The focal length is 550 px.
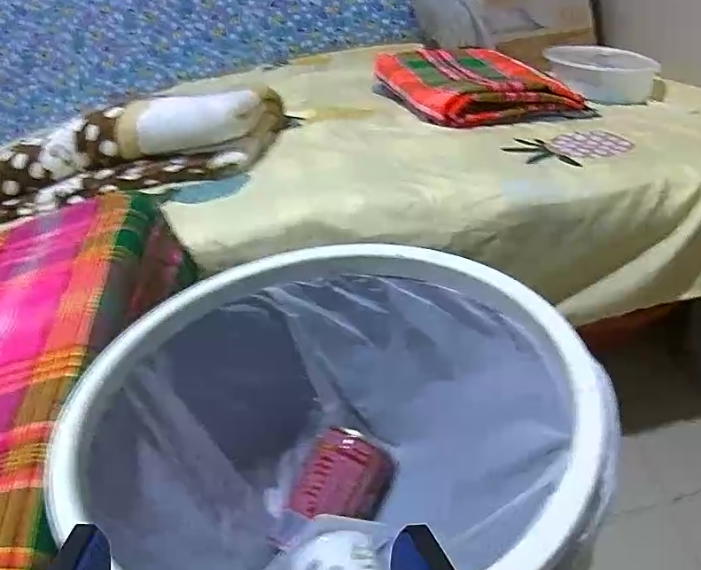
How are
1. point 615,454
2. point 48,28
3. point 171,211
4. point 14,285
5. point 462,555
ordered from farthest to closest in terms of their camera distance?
point 48,28
point 171,211
point 14,285
point 462,555
point 615,454

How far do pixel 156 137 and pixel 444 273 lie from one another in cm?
56.6

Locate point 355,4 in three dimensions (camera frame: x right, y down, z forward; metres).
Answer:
(0.048, -0.761, 1.349)

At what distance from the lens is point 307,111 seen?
949 mm

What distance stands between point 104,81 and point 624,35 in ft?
4.258

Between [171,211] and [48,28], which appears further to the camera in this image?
[48,28]

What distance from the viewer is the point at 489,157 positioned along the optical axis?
2.149 feet

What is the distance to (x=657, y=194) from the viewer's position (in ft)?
1.928

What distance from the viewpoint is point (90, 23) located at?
122.7 cm

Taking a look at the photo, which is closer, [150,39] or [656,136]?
[656,136]

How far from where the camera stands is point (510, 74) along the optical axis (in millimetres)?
864

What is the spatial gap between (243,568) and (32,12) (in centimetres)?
148.7

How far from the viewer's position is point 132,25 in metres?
1.256

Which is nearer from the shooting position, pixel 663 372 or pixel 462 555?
pixel 462 555

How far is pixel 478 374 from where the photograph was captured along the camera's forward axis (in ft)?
0.965

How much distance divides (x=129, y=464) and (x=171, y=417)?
0.049 metres

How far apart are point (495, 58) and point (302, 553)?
37.63 inches

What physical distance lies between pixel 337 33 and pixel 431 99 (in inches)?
29.08

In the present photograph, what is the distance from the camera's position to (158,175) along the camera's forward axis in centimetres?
74.1

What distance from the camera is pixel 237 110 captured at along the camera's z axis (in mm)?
713

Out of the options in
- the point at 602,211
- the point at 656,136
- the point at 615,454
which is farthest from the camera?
the point at 656,136

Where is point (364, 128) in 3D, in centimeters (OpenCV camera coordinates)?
(2.8, -23.6, 80.6)

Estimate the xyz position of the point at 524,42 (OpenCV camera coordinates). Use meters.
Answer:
(0.390, -0.533, 1.068)
